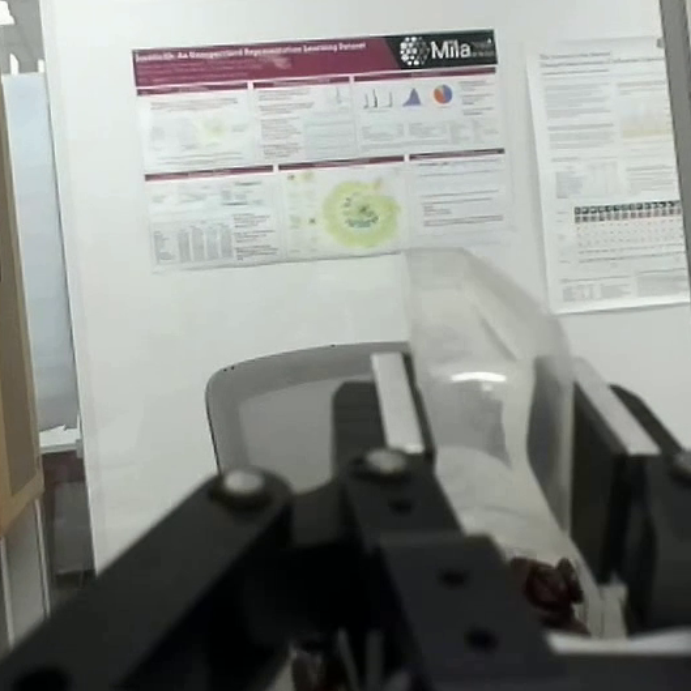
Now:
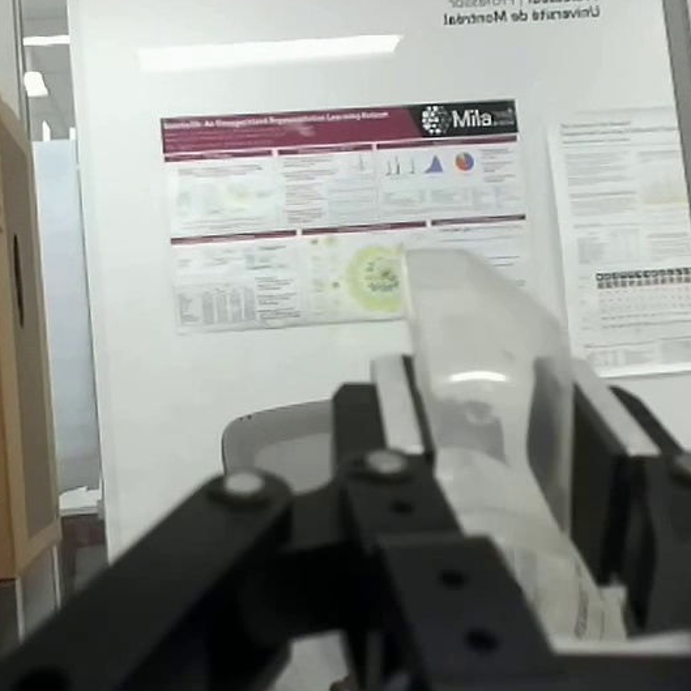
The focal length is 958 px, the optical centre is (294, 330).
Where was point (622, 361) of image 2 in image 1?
[598, 295]
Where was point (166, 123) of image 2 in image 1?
[138, 55]
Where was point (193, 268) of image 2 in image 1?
[169, 205]
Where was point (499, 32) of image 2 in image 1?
out of view
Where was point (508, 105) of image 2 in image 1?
[488, 35]
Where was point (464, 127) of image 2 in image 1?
[442, 58]
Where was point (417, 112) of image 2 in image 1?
[395, 43]
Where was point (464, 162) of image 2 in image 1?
[442, 95]
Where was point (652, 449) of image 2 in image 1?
on the gripper
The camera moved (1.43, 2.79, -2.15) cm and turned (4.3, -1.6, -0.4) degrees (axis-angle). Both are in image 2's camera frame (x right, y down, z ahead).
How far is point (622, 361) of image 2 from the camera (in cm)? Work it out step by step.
Match in image 1: (598, 295)
Lens distortion: small
Without the rotation = (598, 295) rotated by (-4.3, 1.6, 0.4) degrees = (628, 369)
Disparity in y = 369 − 361 = 8 px, too small to triangulate
Estimated depth ≈ 312.8 cm
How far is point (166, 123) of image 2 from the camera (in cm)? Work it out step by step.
Match in image 1: (138, 55)
Lens distortion: small
Without the rotation = (138, 55) rotated by (-4.3, 1.6, 0.4) degrees = (170, 131)
Disparity in y = 131 − 123 = 8 px, too small to triangulate
Estimated depth ≈ 286.3 cm
